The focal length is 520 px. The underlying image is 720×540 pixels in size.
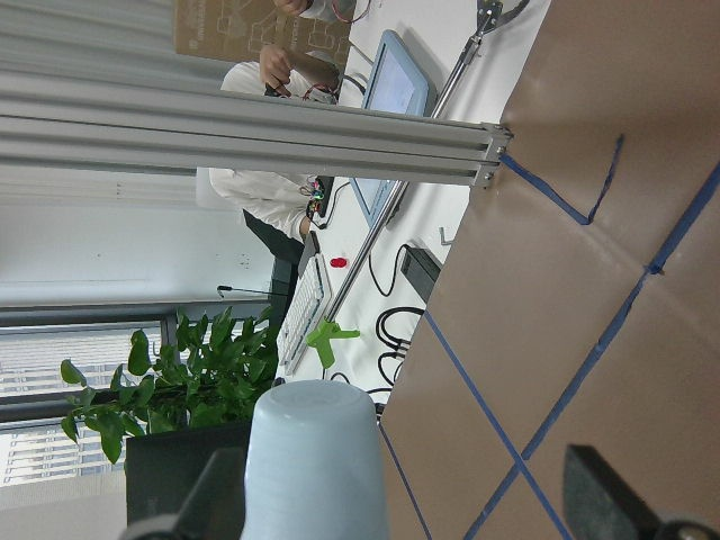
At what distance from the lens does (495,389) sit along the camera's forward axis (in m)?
0.579

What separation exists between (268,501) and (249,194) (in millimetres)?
1555

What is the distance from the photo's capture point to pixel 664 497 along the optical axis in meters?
0.396

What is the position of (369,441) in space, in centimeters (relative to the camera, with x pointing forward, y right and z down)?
(22.4, 0.3, 7.3)

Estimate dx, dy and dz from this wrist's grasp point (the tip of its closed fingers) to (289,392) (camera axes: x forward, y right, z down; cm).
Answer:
(7.9, -4.5, -0.2)

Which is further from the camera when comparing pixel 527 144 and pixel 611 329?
pixel 527 144

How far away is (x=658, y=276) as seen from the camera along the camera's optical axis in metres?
0.400

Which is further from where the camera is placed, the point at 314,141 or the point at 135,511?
the point at 135,511

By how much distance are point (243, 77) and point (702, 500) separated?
148.6cm

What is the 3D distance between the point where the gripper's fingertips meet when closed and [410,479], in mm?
652

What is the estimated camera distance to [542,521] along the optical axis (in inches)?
20.21

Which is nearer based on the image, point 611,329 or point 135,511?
point 611,329

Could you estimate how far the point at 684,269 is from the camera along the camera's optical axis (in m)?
0.381

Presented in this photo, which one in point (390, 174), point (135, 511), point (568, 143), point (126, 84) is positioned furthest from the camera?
point (135, 511)

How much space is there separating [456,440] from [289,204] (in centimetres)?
121.2

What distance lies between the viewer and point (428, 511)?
2.343 ft

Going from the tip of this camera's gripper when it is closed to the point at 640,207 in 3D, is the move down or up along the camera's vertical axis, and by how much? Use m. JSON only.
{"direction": "up", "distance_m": 0.107}

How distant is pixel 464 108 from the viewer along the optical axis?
75.0 centimetres

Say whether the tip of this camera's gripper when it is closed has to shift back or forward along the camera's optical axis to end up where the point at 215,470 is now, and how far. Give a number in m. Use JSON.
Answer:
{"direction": "back", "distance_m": 0.029}

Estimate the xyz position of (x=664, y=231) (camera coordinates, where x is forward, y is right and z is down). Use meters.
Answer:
(0.396, 0.229, -0.029)

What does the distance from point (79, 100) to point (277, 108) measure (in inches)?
5.89

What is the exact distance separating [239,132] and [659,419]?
406 millimetres

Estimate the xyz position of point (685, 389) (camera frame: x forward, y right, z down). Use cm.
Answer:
(38.1, 23.6, 8.8)

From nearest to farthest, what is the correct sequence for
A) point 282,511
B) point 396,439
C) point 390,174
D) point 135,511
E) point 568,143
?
point 282,511 < point 568,143 < point 390,174 < point 396,439 < point 135,511

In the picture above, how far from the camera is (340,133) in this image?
477 millimetres

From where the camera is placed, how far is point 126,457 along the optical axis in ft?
3.032

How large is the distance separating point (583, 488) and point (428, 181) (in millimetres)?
436
